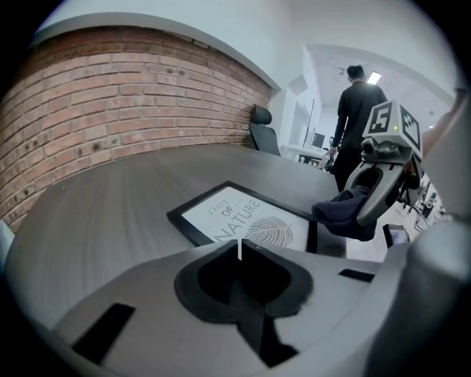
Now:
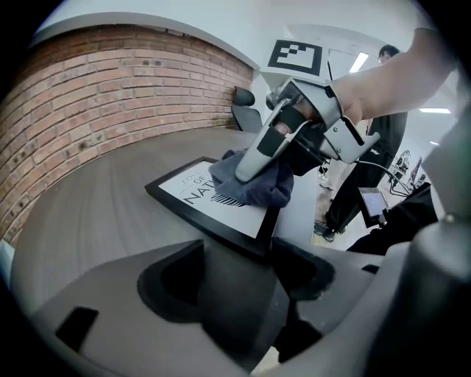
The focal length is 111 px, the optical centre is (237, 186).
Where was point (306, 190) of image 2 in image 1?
hidden
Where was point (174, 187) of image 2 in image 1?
[200, 219]
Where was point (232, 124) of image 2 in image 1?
[248, 141]
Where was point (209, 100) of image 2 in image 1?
[228, 116]
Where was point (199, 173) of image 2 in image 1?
[227, 202]
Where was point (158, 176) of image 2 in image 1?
[181, 201]
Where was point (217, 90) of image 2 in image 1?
[237, 107]
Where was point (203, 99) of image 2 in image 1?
[223, 115]
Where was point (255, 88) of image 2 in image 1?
[271, 107]
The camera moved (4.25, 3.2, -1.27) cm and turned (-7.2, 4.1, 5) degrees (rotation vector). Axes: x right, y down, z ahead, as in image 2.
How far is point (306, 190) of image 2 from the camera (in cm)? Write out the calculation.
In image 1: hidden, so can't triangulate
Depth by eye ≈ 20.2 cm
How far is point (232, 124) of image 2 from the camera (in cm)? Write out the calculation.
In image 1: (248, 141)
Lens distortion: too large to triangulate
Depth by eye ≈ 108.5 cm
